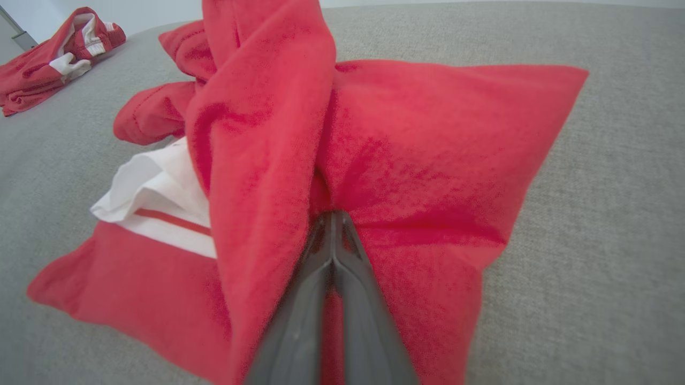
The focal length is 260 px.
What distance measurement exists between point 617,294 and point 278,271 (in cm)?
11.3

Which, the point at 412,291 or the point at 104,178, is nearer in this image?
the point at 412,291

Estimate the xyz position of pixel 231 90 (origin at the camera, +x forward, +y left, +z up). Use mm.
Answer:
(99, 43, 47)

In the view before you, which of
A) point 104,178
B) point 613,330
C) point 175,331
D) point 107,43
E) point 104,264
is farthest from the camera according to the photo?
point 107,43

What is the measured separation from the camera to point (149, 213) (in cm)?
11.9

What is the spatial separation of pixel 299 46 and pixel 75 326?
0.561 feet

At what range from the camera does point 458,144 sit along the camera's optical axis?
0.096 meters

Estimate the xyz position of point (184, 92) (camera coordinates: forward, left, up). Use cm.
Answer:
(13.8, 8.5, 6.5)

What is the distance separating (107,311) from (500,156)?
0.565 feet

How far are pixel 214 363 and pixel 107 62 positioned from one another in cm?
43.7

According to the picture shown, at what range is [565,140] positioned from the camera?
4.75 inches

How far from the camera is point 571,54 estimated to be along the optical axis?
0.159 metres

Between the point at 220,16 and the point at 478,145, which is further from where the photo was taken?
the point at 220,16

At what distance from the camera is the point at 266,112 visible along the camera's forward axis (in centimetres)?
10.0

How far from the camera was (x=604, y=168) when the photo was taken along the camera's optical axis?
11.0cm

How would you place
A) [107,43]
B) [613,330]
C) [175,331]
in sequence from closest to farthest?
[613,330], [175,331], [107,43]

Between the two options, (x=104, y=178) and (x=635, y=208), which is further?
(x=104, y=178)

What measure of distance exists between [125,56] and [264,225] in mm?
408

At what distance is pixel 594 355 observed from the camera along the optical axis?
0.079 meters

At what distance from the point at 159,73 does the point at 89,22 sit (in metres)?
0.194

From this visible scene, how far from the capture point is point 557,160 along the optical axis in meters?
0.116

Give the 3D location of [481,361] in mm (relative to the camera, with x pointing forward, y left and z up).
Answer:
(85, -45, -49)

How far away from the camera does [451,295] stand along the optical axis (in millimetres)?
92
